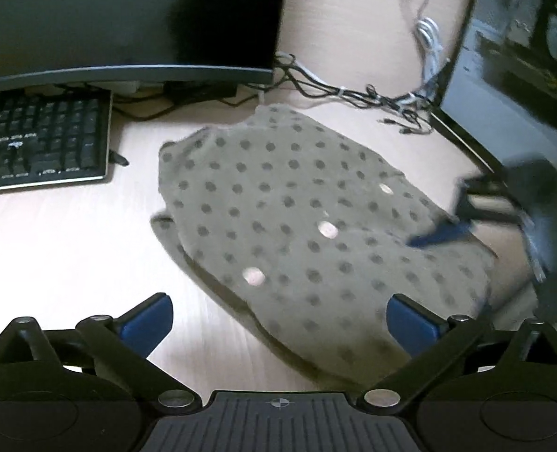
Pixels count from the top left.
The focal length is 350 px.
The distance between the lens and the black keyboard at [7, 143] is 12.2 inches.
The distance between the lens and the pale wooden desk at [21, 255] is 10.0 inches.
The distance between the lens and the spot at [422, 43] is 23.3 inches.
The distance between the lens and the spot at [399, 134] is 22.4 inches.
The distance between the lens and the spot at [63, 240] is 11.0 inches.
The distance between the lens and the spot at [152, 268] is 11.0 inches.
